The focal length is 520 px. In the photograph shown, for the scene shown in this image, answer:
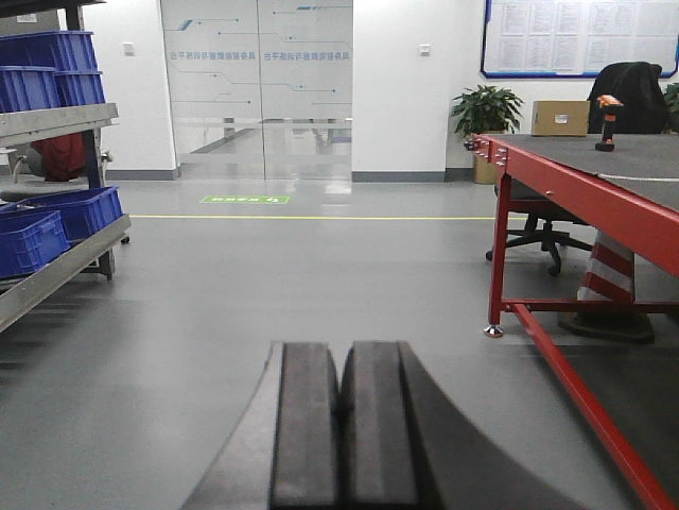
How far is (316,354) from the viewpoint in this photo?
0.105 metres

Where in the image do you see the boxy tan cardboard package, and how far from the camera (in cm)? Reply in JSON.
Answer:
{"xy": [559, 117], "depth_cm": 229.7}

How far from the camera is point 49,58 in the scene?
208.7 centimetres

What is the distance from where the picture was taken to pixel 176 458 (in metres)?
1.466

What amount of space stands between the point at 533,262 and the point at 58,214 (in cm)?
233.0

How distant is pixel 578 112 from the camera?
2.284 metres

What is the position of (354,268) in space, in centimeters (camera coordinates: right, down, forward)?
(9.9, 16.2, 284.6)

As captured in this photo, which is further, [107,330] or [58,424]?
[107,330]

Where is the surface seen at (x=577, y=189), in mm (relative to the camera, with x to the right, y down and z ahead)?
(612, -125, 1335)

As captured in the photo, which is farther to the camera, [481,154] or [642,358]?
[481,154]

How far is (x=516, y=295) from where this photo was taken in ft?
8.134

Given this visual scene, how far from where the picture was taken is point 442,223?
11.966 ft

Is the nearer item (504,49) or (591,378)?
(591,378)

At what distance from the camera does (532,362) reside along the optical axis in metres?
1.907

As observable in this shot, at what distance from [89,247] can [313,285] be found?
40.25 inches

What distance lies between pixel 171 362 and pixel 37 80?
1126mm

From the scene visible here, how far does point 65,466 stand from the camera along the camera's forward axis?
1442 millimetres

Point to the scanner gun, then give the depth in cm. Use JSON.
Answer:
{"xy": [607, 117], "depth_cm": 176.9}

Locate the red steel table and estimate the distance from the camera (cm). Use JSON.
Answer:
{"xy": [572, 189], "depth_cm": 137.3}

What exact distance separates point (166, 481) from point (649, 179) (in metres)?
1.419
